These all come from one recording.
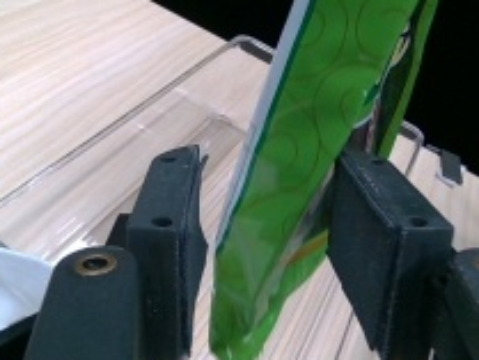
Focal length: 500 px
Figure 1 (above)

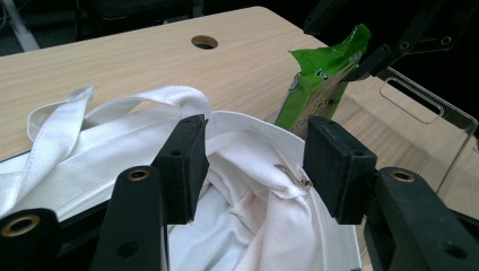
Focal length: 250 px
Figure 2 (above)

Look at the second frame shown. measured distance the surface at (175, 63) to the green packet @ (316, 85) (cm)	26.9
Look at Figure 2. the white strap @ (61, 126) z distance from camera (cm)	18.0
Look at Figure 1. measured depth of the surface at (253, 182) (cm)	10.6
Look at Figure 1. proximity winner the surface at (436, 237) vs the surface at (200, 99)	surface at (436, 237)
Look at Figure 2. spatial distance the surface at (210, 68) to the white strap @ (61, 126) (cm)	26.2
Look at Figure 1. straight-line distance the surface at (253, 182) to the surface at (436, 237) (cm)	4.0
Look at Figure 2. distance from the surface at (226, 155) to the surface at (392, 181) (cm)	15.9
